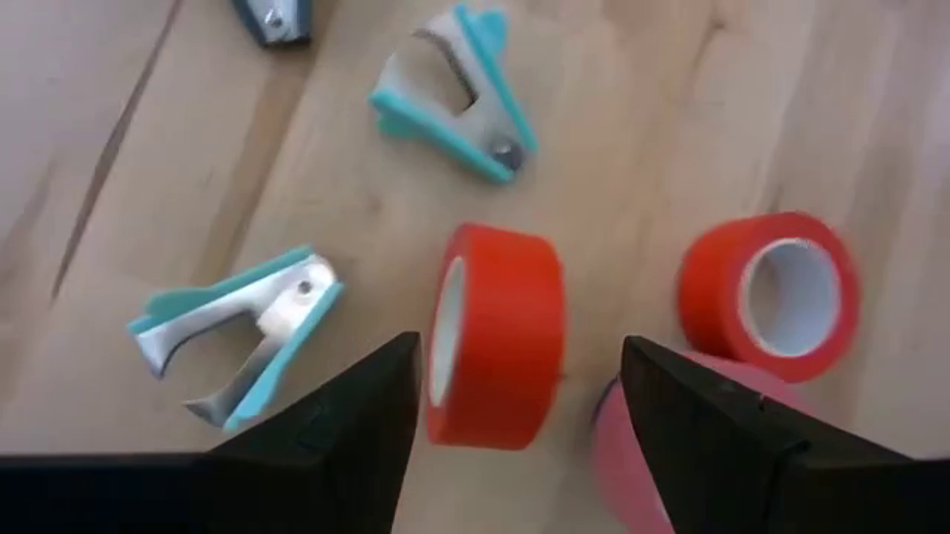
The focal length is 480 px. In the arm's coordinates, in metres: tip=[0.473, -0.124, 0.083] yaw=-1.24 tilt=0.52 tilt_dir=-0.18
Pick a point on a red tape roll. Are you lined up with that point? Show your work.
Red tape roll: pixel (498, 356)
Going straight down, the gripper lands at: (516, 354)
Error right in the image: about -0.004 m
Error up in the image: about -0.001 m
Image right, in the arm's axes = (cos(yaw), sin(yaw)) = (cos(-1.24), sin(-1.24)) = (0.325, -0.946)
Image up, in the arm's axes = (-sin(yaw), cos(yaw)) = (0.946, 0.325)
Move = error right * image right + error up * image up = -0.004 * (0.325, -0.946) + (-0.001) * (0.946, 0.325) = (-0.002, 0.003) m
New position = tip + move = (0.473, -0.124) + (-0.002, 0.003) = (0.471, -0.121) m
Length of the move = sqrt((-0.002)^2 + 0.003^2) = 0.004 m
Lined up (within 0.02 m)? 0.004 < 0.02, so yes
